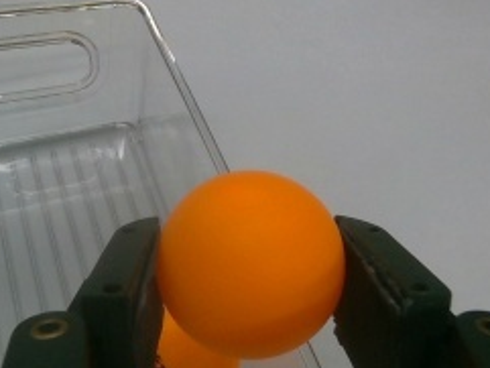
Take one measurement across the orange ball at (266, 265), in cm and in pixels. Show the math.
Actual size ≈ 3.5 cm
Endpoints: (159, 265), (344, 265)
Size in the image = 344 - 159 = 185 px
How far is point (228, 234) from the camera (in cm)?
7.0
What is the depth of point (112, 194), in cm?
22.0
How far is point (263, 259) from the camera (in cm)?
6.9
